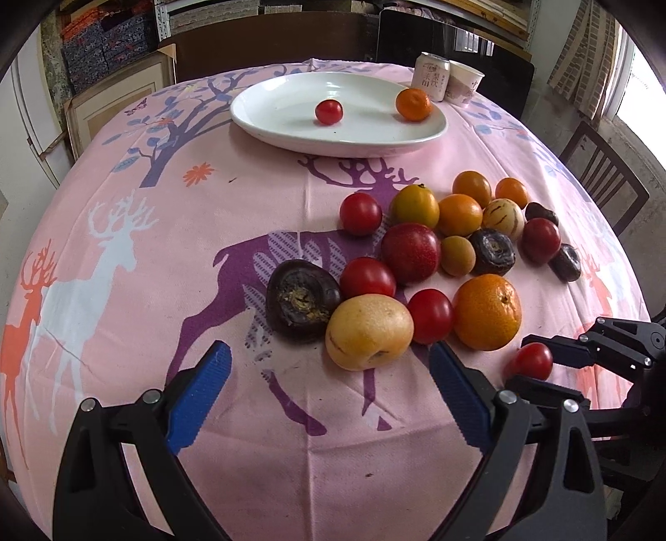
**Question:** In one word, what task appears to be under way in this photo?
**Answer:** Sorting

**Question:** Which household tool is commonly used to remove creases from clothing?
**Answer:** A clothes iron

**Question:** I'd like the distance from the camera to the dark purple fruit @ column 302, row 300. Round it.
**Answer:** about 13 cm

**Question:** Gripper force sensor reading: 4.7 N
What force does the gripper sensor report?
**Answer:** The gripper sensor reports a force of 4.7 N.

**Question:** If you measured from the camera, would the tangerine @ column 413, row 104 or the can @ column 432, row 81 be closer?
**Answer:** the tangerine

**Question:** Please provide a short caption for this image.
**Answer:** Robot grippers at a table of produce

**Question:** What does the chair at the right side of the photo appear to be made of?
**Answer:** The chair appears to be made of dark wood.

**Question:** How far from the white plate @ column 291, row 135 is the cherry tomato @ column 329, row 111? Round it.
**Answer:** about 9 cm

